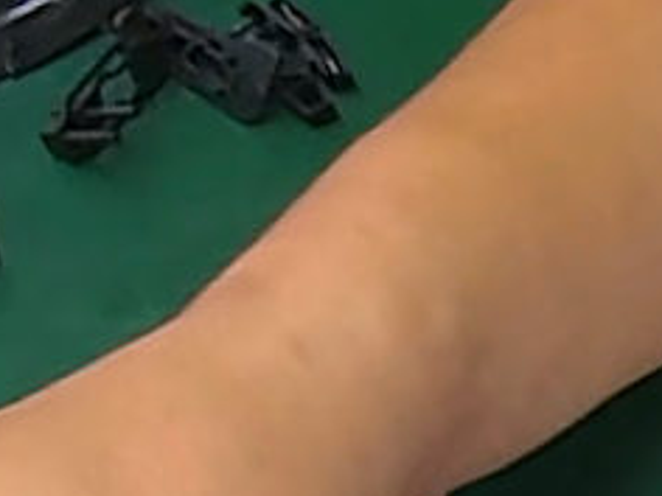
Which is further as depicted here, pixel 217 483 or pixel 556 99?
pixel 556 99

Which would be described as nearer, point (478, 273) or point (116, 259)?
point (478, 273)

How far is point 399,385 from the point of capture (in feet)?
0.758

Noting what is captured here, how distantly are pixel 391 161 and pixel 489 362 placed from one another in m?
0.039

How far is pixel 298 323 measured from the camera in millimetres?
229

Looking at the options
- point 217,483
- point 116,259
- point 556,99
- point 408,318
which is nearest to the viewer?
point 217,483

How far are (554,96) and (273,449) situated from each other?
9.8 centimetres

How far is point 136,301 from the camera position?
0.358 metres

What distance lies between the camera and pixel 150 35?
388 millimetres

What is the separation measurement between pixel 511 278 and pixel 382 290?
0.096 ft

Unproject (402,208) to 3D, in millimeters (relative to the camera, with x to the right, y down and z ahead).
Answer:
(11, -6, 251)

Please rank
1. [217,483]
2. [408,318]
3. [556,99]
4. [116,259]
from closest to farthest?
[217,483]
[408,318]
[556,99]
[116,259]

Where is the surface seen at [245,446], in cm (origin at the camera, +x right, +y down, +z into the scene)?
(-1.1, 2.6, 20.8)

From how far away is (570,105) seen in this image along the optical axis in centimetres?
27.8

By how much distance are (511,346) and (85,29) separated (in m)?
0.180

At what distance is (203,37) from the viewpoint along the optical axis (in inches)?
15.34

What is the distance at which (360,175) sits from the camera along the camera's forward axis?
0.266 m

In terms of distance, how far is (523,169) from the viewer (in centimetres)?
26.3

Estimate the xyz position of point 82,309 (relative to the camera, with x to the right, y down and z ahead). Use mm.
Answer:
(-55, 14, 352)

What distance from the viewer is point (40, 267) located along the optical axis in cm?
35.1

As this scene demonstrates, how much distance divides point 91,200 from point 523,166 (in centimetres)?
13.7

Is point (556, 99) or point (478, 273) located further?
point (556, 99)
